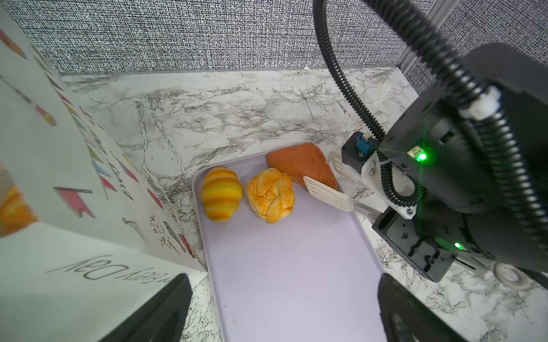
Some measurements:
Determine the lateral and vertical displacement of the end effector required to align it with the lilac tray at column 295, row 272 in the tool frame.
The in-plane displacement from the gripper axis to the lilac tray at column 295, row 272 amounts to 1.0 inches to the right and 7.2 inches down.
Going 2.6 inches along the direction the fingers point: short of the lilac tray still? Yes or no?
yes
